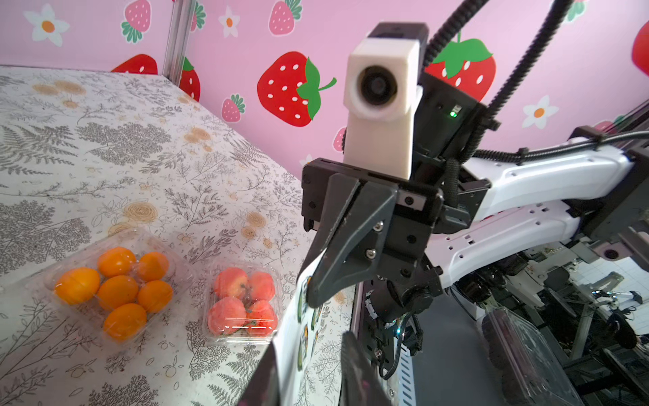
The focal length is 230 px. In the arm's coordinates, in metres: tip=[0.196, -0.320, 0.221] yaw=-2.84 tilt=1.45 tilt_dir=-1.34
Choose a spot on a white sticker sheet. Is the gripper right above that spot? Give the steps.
White sticker sheet: pixel (291, 334)
Where the gripper would land: (307, 347)
Error right in the picture: about -0.012 m
Error up in the picture: about -0.002 m
Picture right, in the arm's axes = (cos(yaw), sin(yaw)) = (cos(-2.84), sin(-2.84)) = (-0.955, -0.297)
Picture up, in the arm's axes = (-sin(yaw), cos(yaw)) = (0.297, -0.955)
Move = error right * picture right + error up * picture up = -0.012 * (-0.955, -0.297) + (-0.002) * (0.297, -0.955) = (0.011, 0.005) m
Target = tip + move = (0.196, -0.320) + (0.011, 0.005) = (0.207, -0.315) m
Length of the move = sqrt(0.011^2 + 0.005^2) = 0.012 m
Lined up (within 0.02 m)? 0.012 < 0.02, so yes
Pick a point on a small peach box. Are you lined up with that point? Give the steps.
Small peach box: pixel (242, 301)
Where the gripper would land: (307, 347)
Error right in the picture: about -0.007 m
Error up in the picture: about 0.120 m
Picture right, in the arm's axes = (cos(yaw), sin(yaw)) = (cos(-2.84), sin(-2.84)) = (-0.955, -0.297)
Picture up, in the arm's axes = (-sin(yaw), cos(yaw)) = (0.297, -0.955)
Move = error right * picture right + error up * picture up = -0.007 * (-0.955, -0.297) + 0.120 * (0.297, -0.955) = (0.042, -0.113) m
Target = tip + move = (0.196, -0.320) + (0.042, -0.113) = (0.238, -0.433) m
Length of the move = sqrt(0.042^2 + (-0.113)^2) = 0.121 m
Lined up (within 0.02 m)? 0.121 >= 0.02, so no
